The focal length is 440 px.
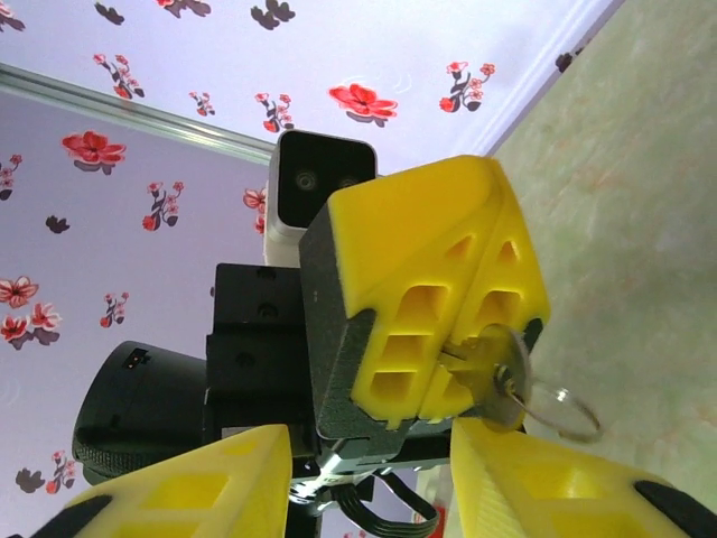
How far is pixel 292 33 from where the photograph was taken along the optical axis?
64.4 centimetres

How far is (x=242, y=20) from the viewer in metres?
0.643

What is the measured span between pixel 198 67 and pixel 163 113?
0.572 feet

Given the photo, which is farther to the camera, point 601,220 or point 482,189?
point 601,220

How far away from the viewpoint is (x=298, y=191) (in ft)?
0.546

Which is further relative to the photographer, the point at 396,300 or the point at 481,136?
the point at 481,136

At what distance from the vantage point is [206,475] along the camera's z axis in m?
0.071

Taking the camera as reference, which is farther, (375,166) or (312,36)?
(312,36)

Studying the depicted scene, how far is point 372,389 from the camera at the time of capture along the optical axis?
104mm

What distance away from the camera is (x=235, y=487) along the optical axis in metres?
0.066

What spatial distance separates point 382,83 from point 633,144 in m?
0.415

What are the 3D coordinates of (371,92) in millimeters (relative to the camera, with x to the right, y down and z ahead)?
(16, -293, 718)

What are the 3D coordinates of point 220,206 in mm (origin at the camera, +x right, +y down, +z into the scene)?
(-282, -126, 869)

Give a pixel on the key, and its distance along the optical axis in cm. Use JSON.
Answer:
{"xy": [492, 376], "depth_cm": 8.3}

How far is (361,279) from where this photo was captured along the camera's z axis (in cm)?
8.8

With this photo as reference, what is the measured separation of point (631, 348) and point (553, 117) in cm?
34.2

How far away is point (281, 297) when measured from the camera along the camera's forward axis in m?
0.144

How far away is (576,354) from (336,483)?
12.06 inches
